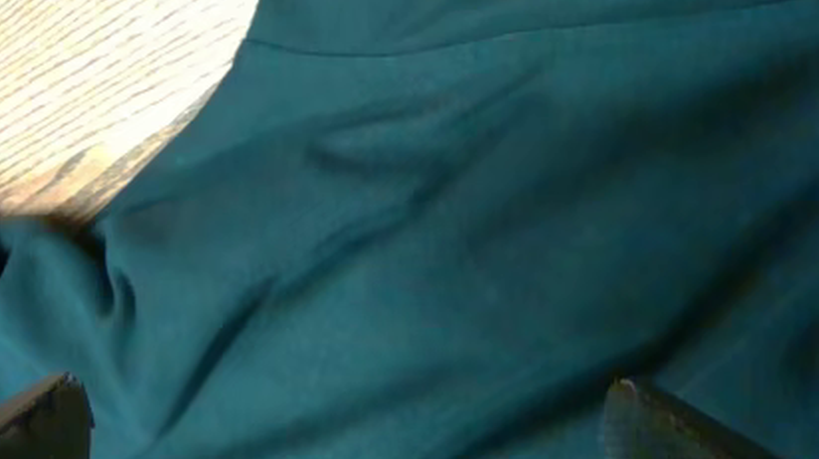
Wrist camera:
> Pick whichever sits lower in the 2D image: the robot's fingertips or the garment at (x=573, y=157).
The robot's fingertips
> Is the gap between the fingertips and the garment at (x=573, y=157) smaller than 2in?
No
